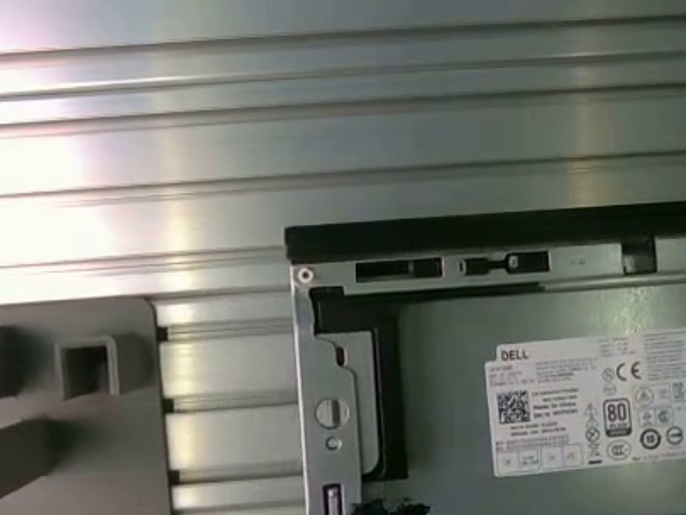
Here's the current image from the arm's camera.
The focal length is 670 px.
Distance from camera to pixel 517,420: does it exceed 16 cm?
Yes.

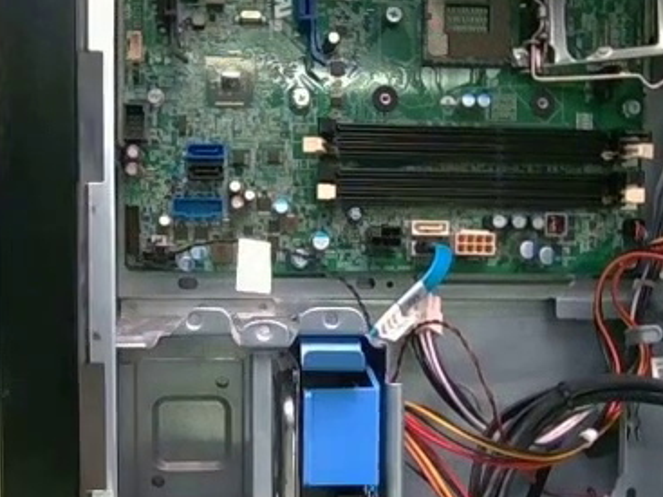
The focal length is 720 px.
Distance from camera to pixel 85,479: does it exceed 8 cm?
Yes.

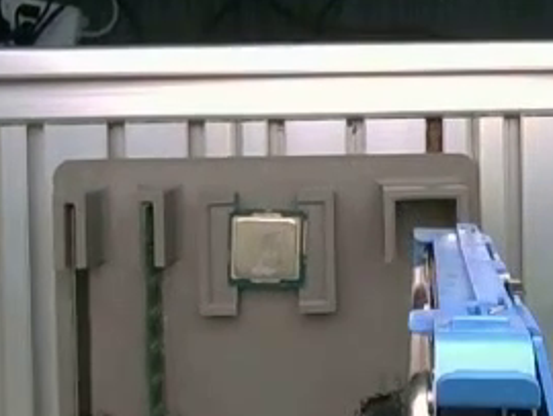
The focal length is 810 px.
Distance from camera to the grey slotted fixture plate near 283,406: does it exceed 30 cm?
Yes.

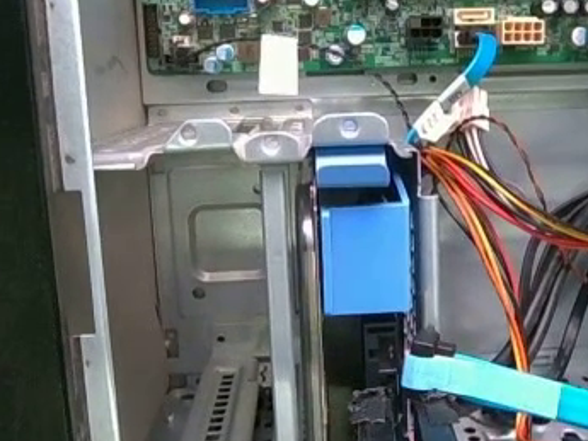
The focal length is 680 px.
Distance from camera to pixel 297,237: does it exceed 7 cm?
Yes.

